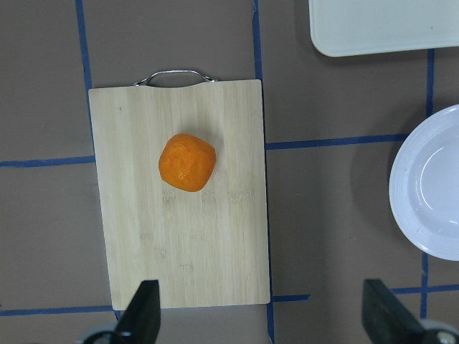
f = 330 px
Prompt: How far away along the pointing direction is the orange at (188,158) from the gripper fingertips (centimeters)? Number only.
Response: 25.3

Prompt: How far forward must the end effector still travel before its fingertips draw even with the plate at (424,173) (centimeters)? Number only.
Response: 32.1

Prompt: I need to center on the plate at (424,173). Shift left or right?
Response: right

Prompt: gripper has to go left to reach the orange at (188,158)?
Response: yes

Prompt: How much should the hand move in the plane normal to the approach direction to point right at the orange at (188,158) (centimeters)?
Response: left: 6.6; up: 4.8

